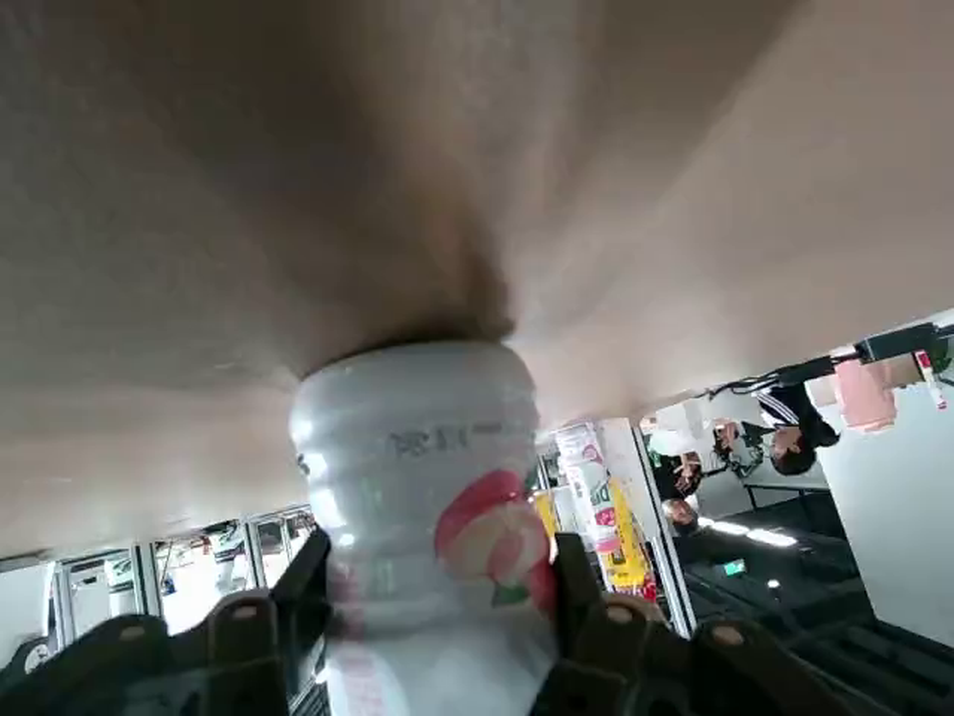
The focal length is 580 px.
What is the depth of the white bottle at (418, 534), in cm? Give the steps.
Actual span ~ 4.4 cm
Endpoints: (332, 543), (540, 522)
Apparent span = sqrt((540 - 332)**2 + (543 - 522)**2) = 209 px
Distance from the camera = focal length * actual span / apparent span = 580 * 4.4 / 209 = 12.2 cm
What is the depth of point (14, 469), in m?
0.160
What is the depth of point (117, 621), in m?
0.100
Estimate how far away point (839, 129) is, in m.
0.077
